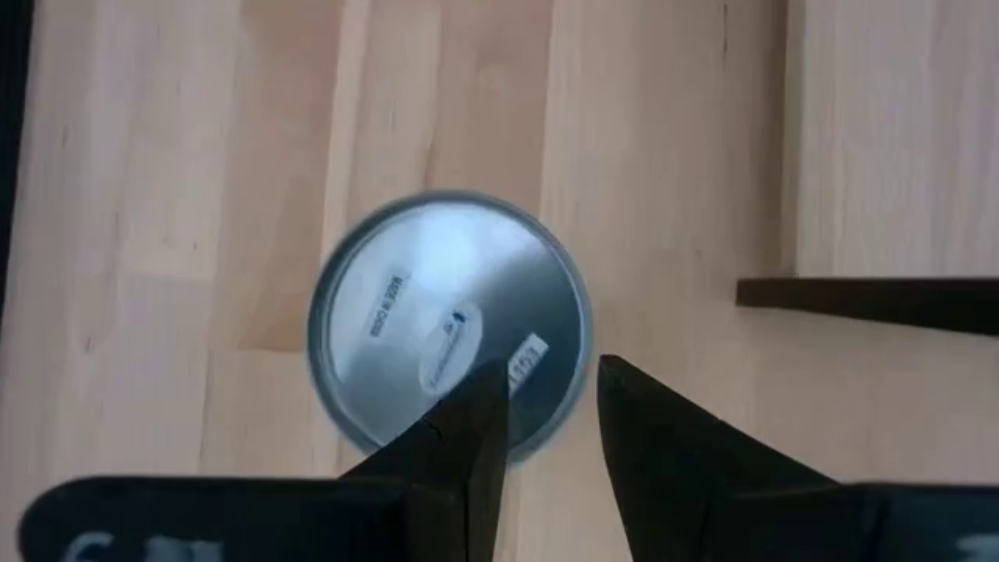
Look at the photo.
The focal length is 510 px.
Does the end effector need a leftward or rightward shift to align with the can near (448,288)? To bring the tool in line with the can near (448,288), nudge it left.
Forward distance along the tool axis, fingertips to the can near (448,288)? Depth-wise, along the approach, the can near (448,288) lies in front of the fingers by 17 mm.
